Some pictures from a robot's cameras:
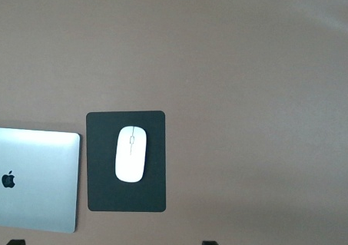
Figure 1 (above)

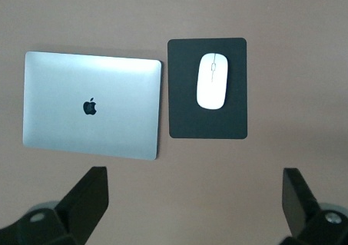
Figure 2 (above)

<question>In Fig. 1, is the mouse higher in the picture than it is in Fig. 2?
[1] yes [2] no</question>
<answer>2</answer>
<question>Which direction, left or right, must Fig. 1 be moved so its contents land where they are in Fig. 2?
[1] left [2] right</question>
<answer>2</answer>
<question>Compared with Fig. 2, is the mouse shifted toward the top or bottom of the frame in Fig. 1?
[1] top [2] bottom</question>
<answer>2</answer>
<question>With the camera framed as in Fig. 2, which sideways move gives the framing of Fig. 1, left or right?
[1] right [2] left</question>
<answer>1</answer>
